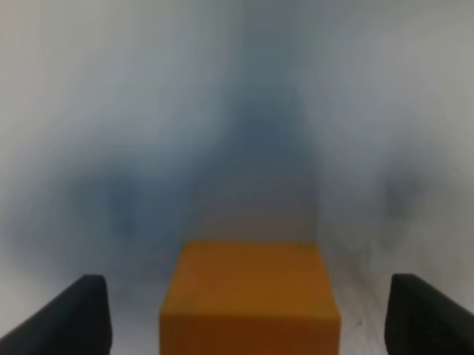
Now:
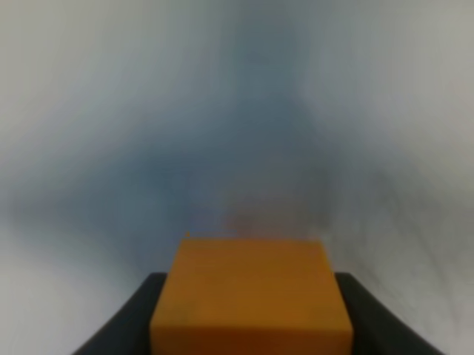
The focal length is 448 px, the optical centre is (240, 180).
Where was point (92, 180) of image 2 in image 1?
[103, 154]
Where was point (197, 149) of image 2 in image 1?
[215, 137]
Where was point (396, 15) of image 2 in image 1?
[430, 32]
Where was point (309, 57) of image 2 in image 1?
[341, 60]
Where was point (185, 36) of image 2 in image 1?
[223, 22]
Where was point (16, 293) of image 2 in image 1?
[1, 263]
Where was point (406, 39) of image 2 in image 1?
[436, 57]
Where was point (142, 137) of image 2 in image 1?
[162, 117]
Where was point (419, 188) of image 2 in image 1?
[427, 206]
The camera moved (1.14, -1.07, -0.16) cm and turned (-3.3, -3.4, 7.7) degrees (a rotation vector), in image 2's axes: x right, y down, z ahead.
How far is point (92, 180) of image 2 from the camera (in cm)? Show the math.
Same point in image 1: (103, 154)
Lens distortion: small
Without the rotation = (103, 154) rotated by (3.3, 3.4, -7.7) degrees = (127, 145)
Shift in x = 127 - 92 = 35 px
Pixels from centre = 127 - 240 = -113 px
Depth = (focal length · move right - pixels from centre · move ahead) / shift = (448 · 1.14 - (-113) · (-0.16)) / 35 = (510.72 - 18.08) / 35 = 492.64 / 35 = 14.1 cm
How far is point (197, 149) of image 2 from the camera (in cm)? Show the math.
Same point in image 1: (215, 137)
Lens distortion: small
Without the rotation = (215, 137) rotated by (3.3, 3.4, -7.7) degrees = (234, 113)
Shift in x = 234 - 197 = 37 px
Pixels from centre = 234 - 240 = -6 px
Depth = (focal length · move right - pixels from centre · move ahead) / shift = (448 · 1.14 - (-6) · (-0.16)) / 37 = (510.72 - 0.96) / 37 = 509.76 / 37 = 13.8 cm
